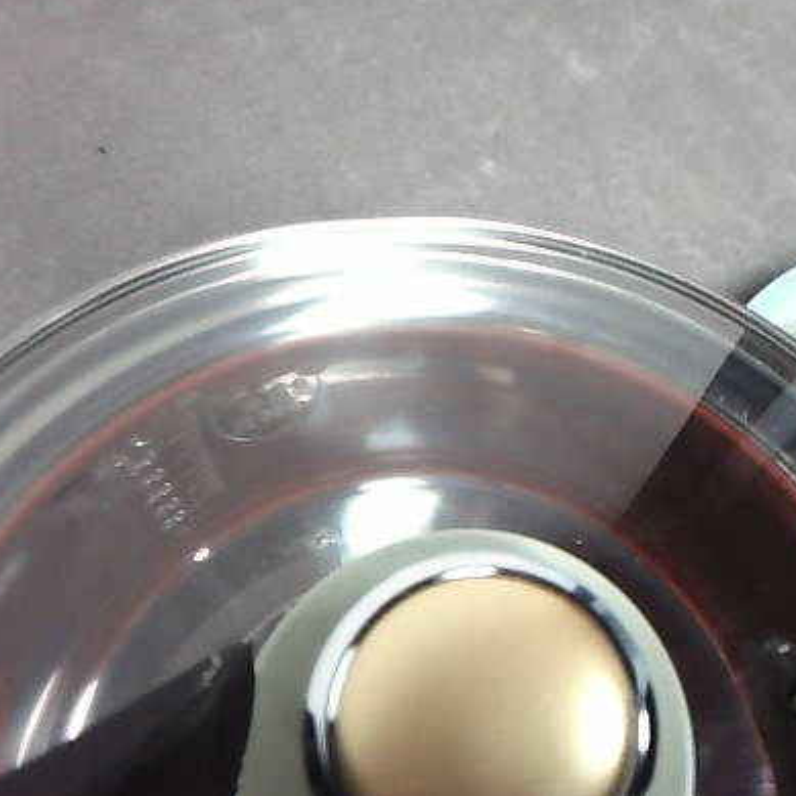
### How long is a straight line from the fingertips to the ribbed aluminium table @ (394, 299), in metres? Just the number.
not in the image

